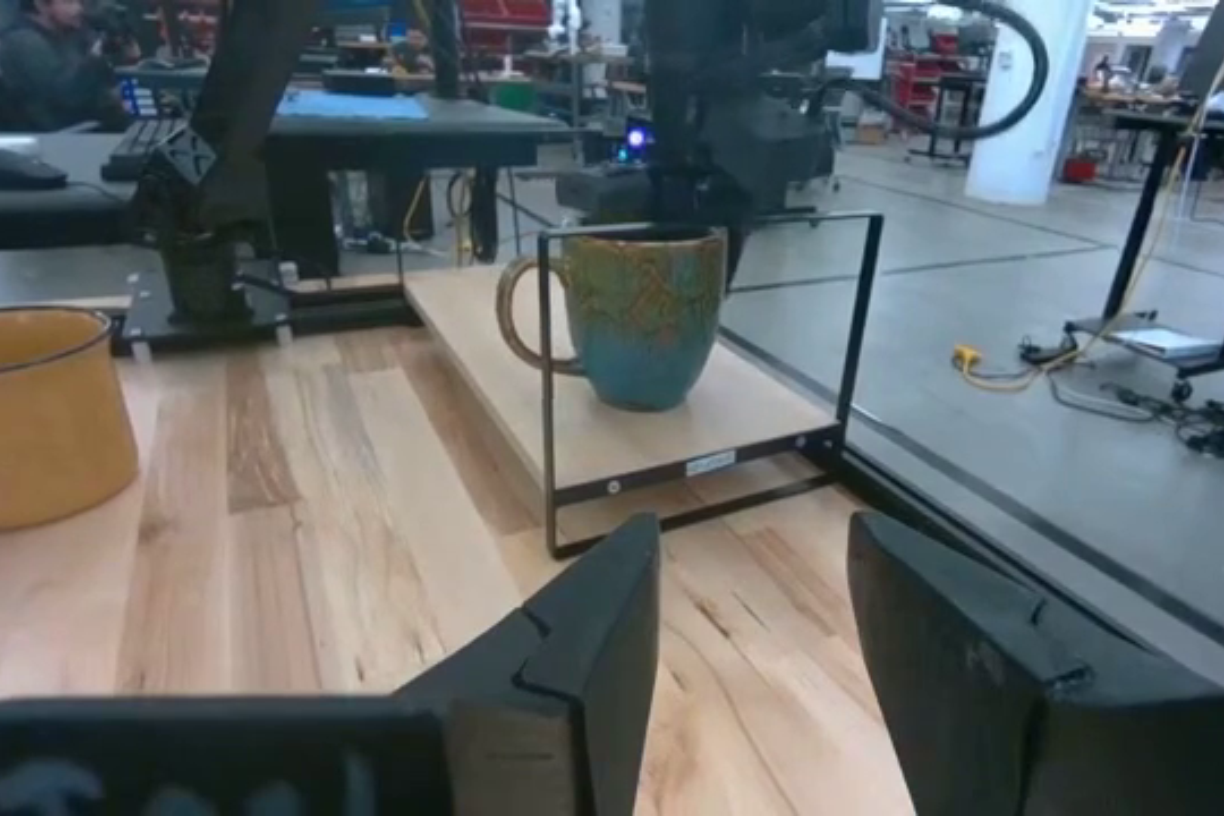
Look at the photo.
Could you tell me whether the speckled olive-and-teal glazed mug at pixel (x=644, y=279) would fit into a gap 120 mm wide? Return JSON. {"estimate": true}
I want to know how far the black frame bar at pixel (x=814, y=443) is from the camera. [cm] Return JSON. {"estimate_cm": 48.3}
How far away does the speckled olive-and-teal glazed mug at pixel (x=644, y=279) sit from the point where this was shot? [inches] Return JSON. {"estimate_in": 16.5}
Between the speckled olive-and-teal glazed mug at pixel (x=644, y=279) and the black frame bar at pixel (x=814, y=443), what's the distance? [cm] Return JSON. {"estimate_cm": 15.7}
